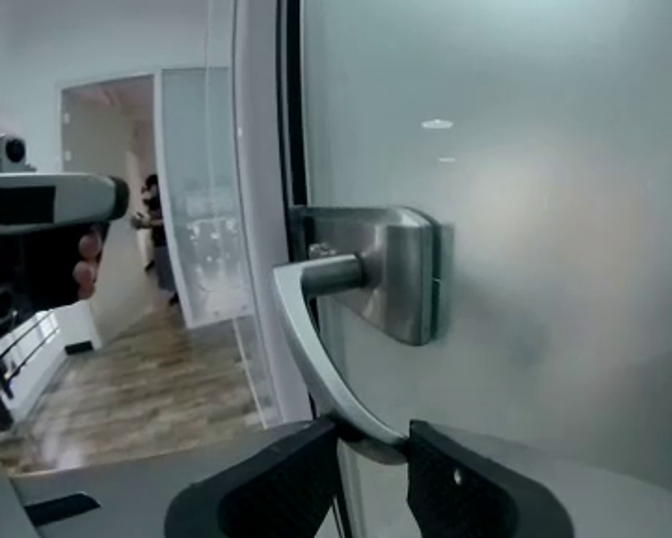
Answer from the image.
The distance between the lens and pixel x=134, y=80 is 1.910 metres.
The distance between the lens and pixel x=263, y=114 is 0.232 metres.
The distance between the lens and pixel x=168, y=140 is 2.124 metres.
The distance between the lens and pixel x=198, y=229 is 2.385 metres.
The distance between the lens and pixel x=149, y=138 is 2.107 metres.
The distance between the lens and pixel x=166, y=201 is 2.241 metres.
